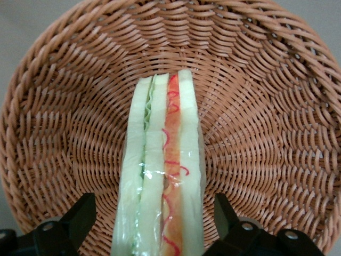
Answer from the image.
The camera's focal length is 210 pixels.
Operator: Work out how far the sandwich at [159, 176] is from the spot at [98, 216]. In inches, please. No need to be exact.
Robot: It's about 6 in.
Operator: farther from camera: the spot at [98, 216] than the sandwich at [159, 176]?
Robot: Yes.
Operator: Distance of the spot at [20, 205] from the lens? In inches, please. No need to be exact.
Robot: It's roughly 7 in from the lens.
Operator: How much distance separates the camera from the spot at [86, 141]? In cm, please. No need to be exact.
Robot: It's about 21 cm away.
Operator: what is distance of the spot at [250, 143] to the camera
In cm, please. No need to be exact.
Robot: It's 20 cm away.
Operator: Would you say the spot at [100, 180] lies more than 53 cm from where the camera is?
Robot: No.
